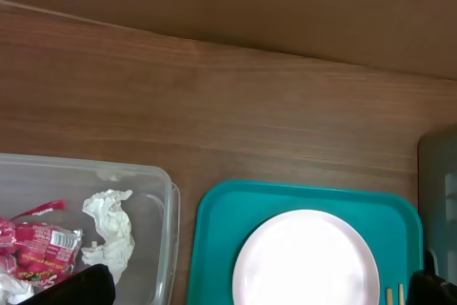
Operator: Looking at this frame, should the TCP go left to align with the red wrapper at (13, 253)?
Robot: Yes.
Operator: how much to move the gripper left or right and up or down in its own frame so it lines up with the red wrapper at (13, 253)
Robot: Left: 29.4 centimetres, then down: 17.4 centimetres.
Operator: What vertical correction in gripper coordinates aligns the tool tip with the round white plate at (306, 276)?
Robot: Down: 22.7 centimetres.
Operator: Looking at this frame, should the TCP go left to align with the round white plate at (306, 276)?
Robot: No.
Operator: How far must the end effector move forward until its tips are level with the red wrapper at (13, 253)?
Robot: Roughly 21.3 centimetres.
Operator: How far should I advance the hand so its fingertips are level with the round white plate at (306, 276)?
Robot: Roughly 23.1 centimetres.
